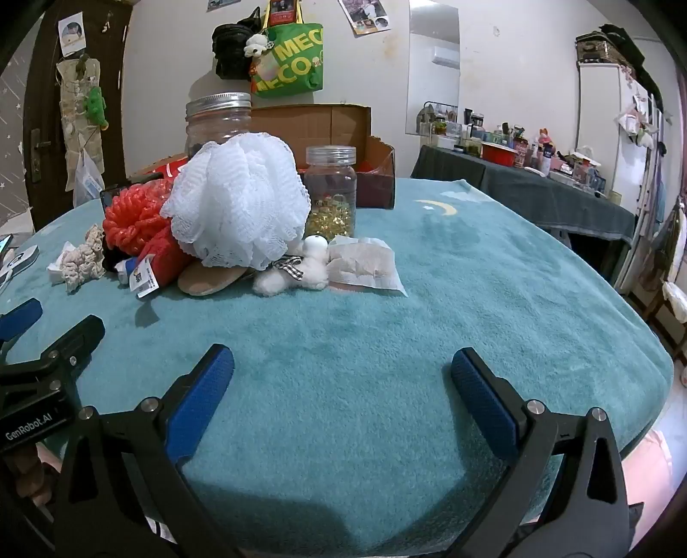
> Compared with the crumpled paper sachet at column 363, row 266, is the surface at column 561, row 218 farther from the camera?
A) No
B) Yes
B
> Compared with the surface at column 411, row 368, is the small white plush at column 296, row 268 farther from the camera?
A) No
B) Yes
B
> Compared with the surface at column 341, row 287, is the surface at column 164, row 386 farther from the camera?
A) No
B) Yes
A
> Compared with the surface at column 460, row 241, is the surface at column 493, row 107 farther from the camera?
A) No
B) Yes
B
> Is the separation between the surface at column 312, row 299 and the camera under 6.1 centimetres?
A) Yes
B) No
B
